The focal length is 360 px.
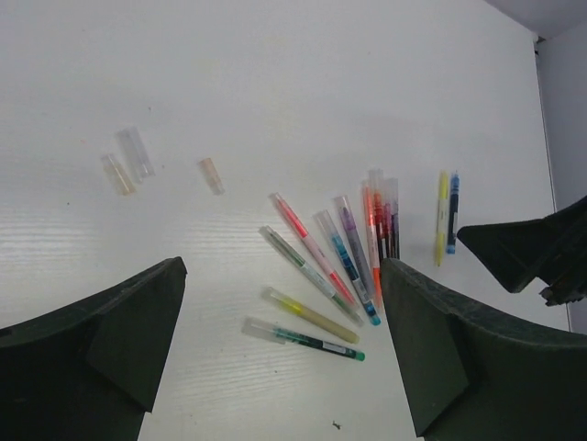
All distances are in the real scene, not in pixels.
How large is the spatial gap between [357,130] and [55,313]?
385mm

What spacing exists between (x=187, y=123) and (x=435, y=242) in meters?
0.339

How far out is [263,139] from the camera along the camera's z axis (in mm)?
357

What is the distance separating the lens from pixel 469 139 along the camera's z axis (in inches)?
21.49

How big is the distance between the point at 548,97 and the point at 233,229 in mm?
762

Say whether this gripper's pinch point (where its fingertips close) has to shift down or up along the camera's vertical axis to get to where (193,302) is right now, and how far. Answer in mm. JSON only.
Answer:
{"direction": "down", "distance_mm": 48}

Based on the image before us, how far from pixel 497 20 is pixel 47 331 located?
2.644ft

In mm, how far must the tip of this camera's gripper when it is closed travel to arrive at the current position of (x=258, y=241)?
192

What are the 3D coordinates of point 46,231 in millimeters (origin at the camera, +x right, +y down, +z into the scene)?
(-178, 4, 254)

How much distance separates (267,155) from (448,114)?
1.042 feet

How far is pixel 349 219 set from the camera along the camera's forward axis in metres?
0.394

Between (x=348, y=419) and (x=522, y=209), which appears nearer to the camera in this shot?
(x=348, y=419)

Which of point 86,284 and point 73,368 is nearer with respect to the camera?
point 73,368

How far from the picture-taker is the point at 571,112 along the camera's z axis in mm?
703

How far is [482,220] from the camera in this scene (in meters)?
0.538

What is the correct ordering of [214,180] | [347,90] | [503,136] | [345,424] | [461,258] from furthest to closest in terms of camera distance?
[503,136], [461,258], [347,90], [345,424], [214,180]

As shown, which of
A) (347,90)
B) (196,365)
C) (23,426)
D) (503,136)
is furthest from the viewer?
(503,136)

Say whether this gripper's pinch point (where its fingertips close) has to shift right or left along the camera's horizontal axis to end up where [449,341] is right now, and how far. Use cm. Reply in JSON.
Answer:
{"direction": "right", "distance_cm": 4.2}

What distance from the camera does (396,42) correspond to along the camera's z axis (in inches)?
19.06

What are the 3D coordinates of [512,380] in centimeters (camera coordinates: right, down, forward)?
(3.7, 2.6, 6.1)

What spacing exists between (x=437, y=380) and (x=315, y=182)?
303mm

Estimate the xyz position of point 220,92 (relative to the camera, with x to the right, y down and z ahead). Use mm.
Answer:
(-72, -126, 339)

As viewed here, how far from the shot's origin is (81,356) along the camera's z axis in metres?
0.079

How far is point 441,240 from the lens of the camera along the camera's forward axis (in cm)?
47.5

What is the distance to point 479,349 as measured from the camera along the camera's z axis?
2.80 inches

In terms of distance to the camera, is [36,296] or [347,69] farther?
[347,69]

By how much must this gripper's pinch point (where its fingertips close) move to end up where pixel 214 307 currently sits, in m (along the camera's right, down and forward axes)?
(-0.065, 0.054, 0.161)
